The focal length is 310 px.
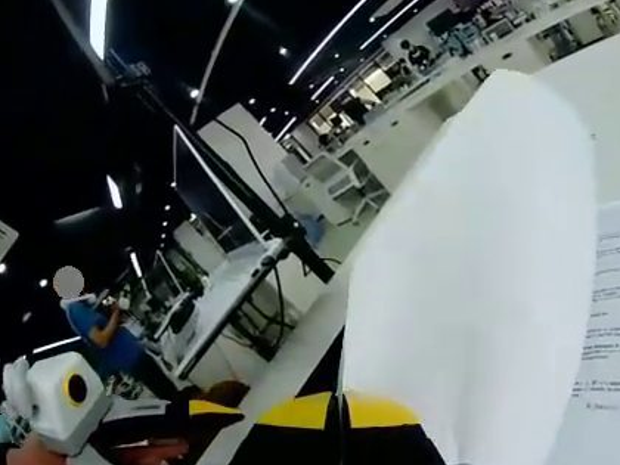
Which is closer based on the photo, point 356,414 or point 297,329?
point 356,414

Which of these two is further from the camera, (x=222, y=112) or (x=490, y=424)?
(x=222, y=112)

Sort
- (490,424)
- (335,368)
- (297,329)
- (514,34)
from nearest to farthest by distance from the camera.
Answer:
(490,424)
(335,368)
(297,329)
(514,34)

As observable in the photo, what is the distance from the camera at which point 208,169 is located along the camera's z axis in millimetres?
441

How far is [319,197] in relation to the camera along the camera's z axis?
358.9 cm

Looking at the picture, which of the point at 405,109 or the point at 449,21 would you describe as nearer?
the point at 405,109

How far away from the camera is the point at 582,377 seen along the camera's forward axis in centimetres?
11.3

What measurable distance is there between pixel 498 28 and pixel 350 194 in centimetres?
272.9

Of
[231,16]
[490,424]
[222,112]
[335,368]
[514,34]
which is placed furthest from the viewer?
[222,112]

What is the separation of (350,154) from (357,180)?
297 mm

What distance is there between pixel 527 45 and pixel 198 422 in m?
2.374

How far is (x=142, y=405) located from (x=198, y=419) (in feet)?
0.193

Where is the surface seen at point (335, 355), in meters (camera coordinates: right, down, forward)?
(0.031, 0.151, 0.362)

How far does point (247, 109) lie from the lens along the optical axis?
5.249 m

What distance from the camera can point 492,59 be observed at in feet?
5.410

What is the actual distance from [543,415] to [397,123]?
8.565 feet

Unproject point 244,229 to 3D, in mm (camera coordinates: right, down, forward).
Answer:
(-104, -6, 487)

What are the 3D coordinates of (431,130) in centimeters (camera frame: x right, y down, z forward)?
(102.6, -89.6, 244.2)

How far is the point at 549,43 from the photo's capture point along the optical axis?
2.563 meters

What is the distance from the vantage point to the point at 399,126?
241.8 cm

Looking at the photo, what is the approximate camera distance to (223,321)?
0.423 m

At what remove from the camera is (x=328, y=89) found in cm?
529.5

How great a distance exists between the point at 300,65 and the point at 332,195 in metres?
3.137
